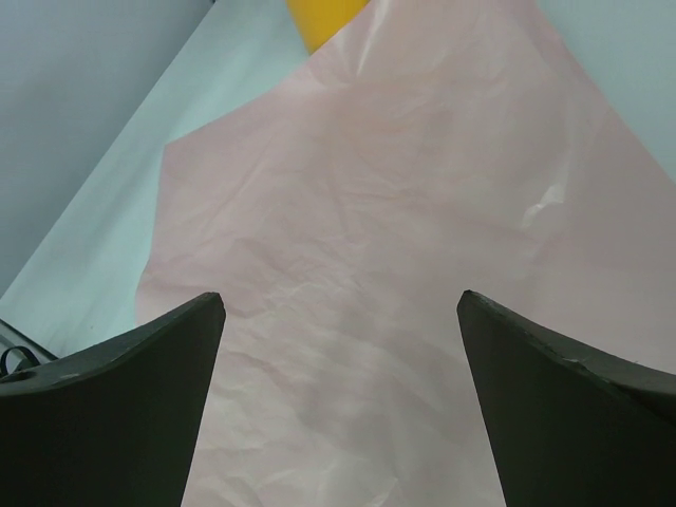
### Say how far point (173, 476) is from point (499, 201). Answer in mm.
347 mm

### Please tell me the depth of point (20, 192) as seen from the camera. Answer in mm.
655 mm

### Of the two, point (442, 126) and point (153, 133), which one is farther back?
Point (153, 133)

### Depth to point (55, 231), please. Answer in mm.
660 mm

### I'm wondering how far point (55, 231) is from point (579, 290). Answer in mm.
735 mm

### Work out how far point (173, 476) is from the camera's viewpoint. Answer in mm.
107 mm

